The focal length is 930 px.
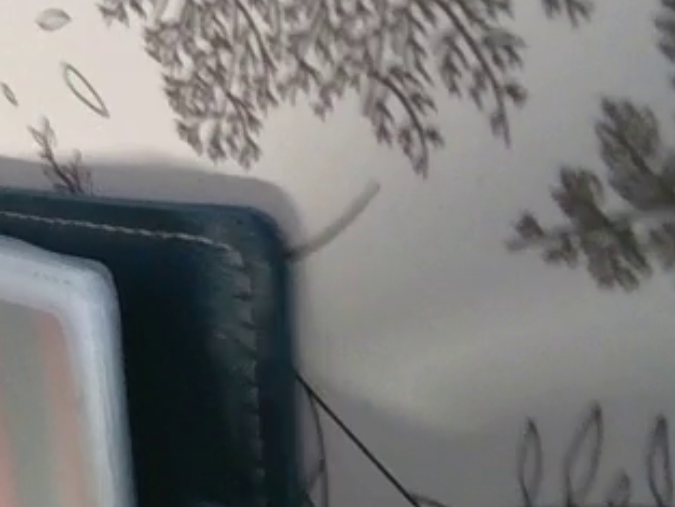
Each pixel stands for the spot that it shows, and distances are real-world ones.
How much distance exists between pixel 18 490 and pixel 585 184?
7.9cm

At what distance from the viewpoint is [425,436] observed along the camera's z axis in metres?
0.086

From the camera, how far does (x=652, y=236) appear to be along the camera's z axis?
0.070 meters

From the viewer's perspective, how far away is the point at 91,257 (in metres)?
0.107

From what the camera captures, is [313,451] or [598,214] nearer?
[598,214]

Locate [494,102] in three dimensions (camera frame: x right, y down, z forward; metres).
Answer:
(0.012, -0.012, 0.075)

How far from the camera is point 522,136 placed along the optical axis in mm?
74

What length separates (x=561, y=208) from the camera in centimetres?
7.4

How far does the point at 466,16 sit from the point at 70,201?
5.6 cm

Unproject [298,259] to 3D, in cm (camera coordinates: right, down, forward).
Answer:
(-0.4, 0.1, 9.1)

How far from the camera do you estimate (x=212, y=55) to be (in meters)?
0.092

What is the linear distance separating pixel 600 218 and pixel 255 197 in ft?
0.111

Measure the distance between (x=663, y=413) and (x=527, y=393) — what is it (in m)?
0.010

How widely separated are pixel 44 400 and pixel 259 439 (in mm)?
28

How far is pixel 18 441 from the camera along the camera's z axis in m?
0.110

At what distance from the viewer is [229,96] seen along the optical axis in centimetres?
9.2

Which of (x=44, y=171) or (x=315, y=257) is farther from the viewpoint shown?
(x=44, y=171)

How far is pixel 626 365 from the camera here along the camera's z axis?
0.241 feet

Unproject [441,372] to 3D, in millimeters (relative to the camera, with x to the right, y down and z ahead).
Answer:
(8, 10, 84)

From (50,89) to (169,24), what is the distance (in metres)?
0.023

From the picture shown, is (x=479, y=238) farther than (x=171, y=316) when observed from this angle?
No
